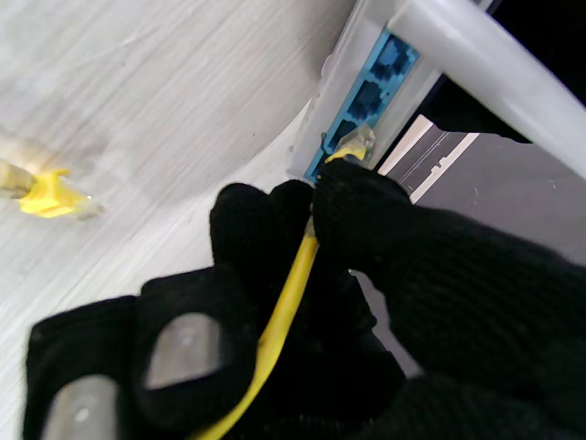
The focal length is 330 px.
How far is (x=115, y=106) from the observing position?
11.6 cm

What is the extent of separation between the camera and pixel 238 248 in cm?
9.3

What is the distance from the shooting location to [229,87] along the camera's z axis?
6.01 inches

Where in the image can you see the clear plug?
(353, 145)

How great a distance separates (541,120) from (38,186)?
0.451 ft

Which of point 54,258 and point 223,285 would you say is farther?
point 54,258

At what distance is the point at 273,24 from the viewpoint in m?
0.148

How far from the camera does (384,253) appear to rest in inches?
2.64

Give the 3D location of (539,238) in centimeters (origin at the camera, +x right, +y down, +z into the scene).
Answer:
(34.0, 2.6, 44.1)

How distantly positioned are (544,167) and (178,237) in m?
0.514

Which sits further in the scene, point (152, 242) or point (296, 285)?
point (152, 242)

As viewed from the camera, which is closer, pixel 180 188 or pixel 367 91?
pixel 367 91

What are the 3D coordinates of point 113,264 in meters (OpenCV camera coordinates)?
(-0.090, 0.022, 0.171)

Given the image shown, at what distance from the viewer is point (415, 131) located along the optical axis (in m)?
0.510

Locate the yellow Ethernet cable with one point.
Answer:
(282, 306)

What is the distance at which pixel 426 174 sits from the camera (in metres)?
0.493

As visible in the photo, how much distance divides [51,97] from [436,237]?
110mm

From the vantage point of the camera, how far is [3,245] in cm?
11.7

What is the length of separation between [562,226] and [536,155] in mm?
109
